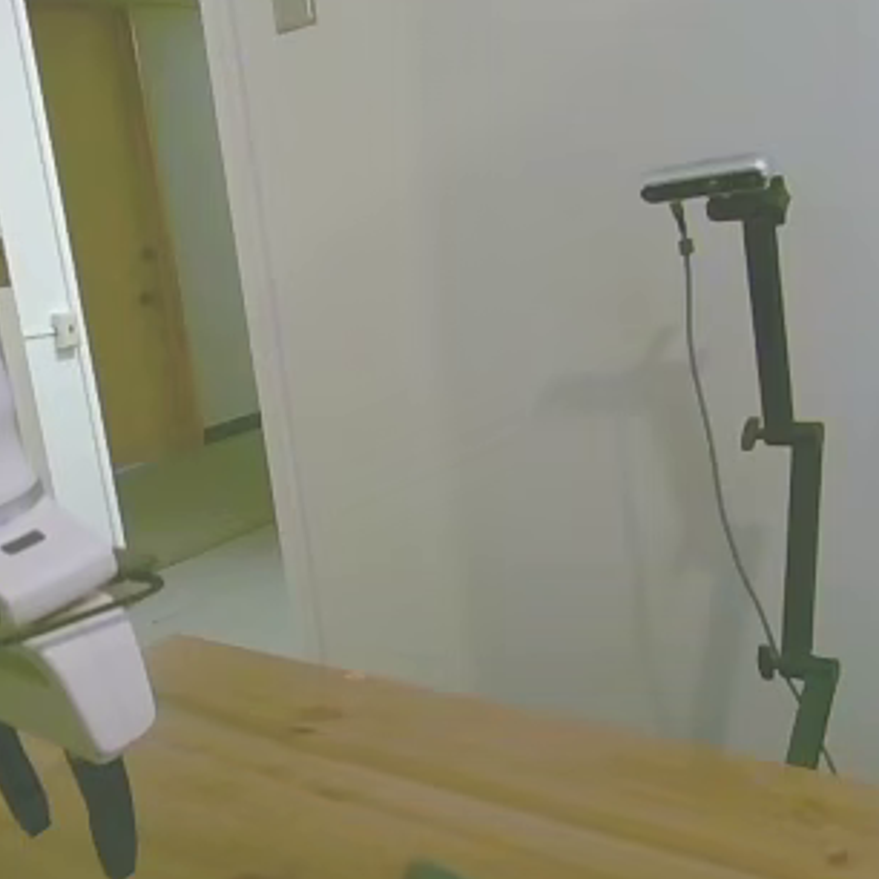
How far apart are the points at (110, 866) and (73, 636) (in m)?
0.161
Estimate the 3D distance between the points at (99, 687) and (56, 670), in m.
0.023
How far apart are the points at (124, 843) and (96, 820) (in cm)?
3.1
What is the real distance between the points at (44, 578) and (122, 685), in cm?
6.6
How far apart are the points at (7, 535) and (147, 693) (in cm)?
10.6
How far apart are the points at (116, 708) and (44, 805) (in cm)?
18.0
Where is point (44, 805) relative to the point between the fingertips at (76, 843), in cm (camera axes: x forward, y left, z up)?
2.9, 2.6, 1.5
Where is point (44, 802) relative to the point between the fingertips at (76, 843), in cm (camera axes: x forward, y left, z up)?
2.8, 2.6, 1.6
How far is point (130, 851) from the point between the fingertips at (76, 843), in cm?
4.9
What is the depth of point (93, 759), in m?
0.597
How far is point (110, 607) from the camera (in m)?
0.564
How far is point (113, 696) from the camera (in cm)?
55.7
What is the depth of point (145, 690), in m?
0.571
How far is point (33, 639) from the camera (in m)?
0.543
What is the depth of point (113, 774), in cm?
61.3
